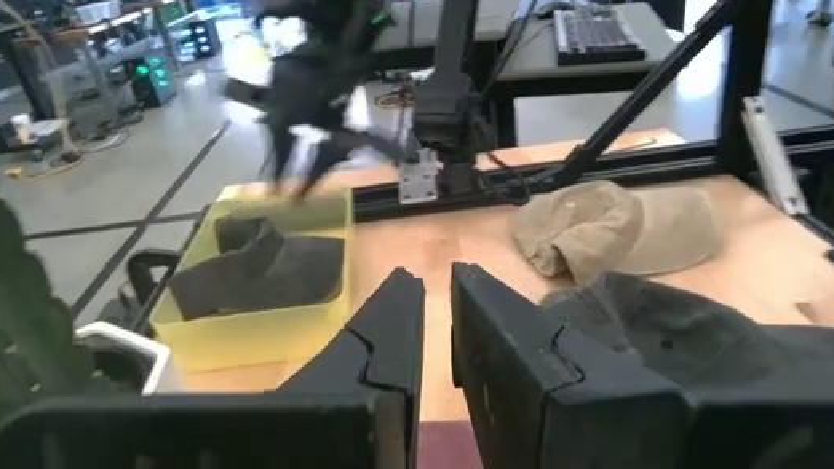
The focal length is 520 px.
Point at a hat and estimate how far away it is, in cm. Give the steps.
Pixel: (593, 228)
Opposite edges: (516, 241), (713, 216)
Size in the image = sqrt((713 - 516)**2 + (241 - 216)**2) = 199 px
Actual size ~ 21.2 cm
Distance from the camera = focal length * actual size / size in the image = 520 * 21.2 / 199 = 55.4 cm
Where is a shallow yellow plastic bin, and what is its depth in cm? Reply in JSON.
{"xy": [285, 334], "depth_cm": 48.3}
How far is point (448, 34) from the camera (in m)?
0.63
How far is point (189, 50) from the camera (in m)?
4.98
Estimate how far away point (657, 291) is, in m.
0.44
